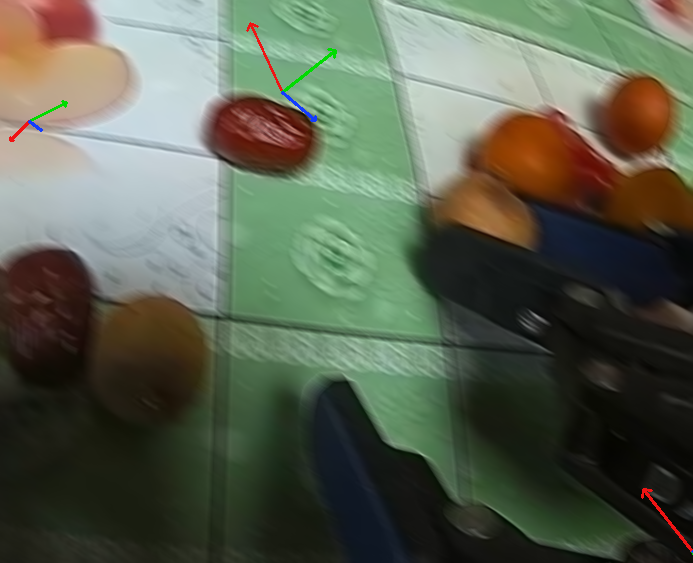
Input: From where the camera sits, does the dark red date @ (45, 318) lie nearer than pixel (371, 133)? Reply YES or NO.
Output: YES
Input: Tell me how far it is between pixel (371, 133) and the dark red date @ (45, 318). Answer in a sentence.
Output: A straight line from pixel (371, 133) to the dark red date @ (45, 318) would be 115 mm long.
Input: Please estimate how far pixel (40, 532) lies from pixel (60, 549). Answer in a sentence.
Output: Measured point to point, pixel (40, 532) and pixel (60, 549) are 5 mm apart.
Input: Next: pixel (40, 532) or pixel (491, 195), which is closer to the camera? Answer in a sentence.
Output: Pixel (40, 532) and pixel (491, 195) differ in depth, and the closer of them is pixel (40, 532).
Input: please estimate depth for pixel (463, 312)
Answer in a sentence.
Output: The distance between the lens and pixel (463, 312) is 173 mm.
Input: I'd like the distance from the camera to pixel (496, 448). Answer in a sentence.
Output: The z-distance from the camera to pixel (496, 448) is 157 mm.
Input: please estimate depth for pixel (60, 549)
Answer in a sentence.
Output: The depth of pixel (60, 549) is 106 mm.
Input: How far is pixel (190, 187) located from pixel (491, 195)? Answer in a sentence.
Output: distance from pixel (190, 187) to pixel (491, 195) is roughly 77 mm
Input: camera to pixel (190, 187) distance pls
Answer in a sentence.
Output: The distance from the camera to pixel (190, 187) is 159 mm.
